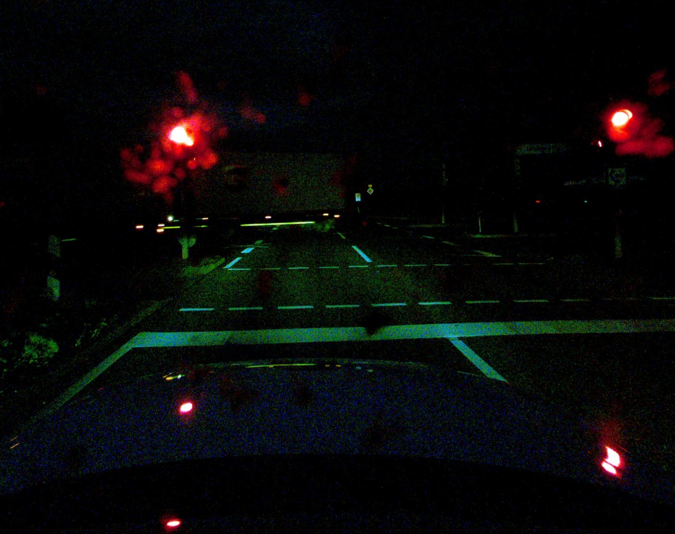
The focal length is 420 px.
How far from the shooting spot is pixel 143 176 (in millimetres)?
15736

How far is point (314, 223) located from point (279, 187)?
8.87ft

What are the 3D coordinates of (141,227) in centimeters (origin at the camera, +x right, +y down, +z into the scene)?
(-790, -151, 1618)

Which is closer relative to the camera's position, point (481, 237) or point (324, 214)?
point (481, 237)

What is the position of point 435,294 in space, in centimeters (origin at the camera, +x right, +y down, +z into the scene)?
(157, 41, 709)

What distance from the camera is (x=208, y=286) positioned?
25.3ft

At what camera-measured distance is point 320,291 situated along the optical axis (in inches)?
290

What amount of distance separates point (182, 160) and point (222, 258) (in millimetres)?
2686

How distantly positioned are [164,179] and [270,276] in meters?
10.4

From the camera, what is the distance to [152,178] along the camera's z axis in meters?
16.1

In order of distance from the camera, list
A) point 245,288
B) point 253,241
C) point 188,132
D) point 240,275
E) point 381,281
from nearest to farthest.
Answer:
point 245,288
point 381,281
point 240,275
point 188,132
point 253,241

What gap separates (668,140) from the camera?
34.8 ft

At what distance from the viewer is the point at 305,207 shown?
65.6ft

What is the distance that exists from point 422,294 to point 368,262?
3.79 m

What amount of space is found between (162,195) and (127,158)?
2.07 metres

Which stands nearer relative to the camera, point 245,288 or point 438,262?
point 245,288

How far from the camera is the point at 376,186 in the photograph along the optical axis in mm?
45572

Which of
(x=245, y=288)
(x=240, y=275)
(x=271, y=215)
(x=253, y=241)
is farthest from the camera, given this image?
(x=271, y=215)

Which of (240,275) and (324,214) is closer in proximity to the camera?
(240,275)

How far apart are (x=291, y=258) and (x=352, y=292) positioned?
4.75 m

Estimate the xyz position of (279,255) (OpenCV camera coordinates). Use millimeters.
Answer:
(-1676, -304, 12119)

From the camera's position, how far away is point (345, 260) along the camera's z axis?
11.2 meters

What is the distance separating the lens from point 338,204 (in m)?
20.6
